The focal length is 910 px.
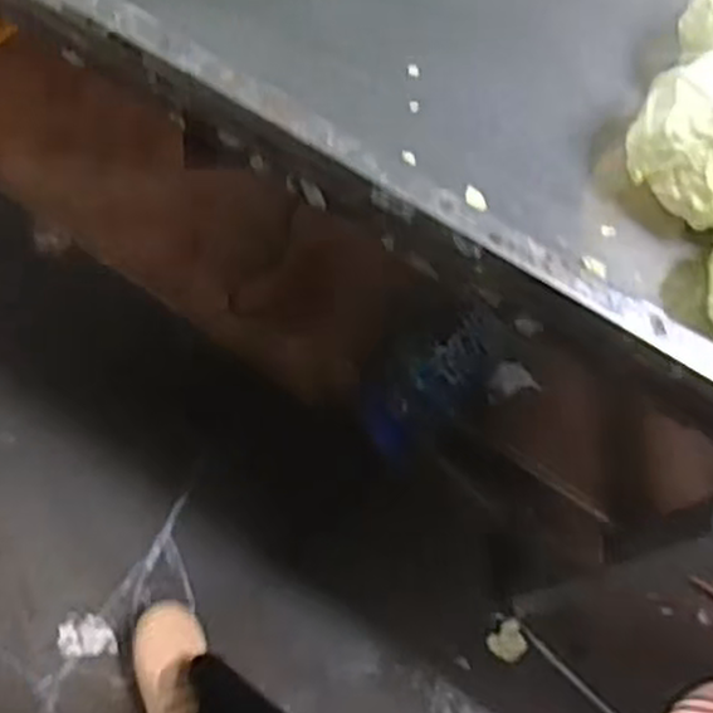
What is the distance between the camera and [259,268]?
93.7cm

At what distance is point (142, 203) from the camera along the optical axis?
3.089ft

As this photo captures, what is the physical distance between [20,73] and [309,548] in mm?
727

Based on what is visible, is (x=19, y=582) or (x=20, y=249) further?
(x=20, y=249)

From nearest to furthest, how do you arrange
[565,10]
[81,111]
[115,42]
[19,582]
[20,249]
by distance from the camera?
1. [115,42]
2. [565,10]
3. [81,111]
4. [19,582]
5. [20,249]

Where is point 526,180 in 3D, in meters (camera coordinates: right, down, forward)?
(0.115, -0.123, 0.628)

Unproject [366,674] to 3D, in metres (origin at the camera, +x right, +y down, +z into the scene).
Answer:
(0.008, 0.399, 1.220)

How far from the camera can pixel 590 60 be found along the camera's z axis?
662 mm

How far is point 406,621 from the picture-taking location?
126.9 centimetres

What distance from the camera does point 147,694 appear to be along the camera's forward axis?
112.2 cm

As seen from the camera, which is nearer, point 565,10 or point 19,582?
point 565,10

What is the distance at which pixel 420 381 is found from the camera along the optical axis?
88.0 centimetres

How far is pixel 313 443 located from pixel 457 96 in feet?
2.438

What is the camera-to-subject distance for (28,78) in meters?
0.963

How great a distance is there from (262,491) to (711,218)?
0.847m

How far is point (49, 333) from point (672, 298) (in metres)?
0.966

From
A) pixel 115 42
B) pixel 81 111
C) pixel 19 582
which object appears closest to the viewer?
pixel 115 42

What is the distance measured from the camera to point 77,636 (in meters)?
1.199

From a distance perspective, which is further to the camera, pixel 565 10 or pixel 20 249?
pixel 20 249

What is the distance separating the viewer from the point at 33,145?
3.194 feet

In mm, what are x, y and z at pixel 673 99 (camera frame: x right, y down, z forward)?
(196, -161, 570)

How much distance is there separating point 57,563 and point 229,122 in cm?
82.9

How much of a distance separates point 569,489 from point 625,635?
0.419 metres
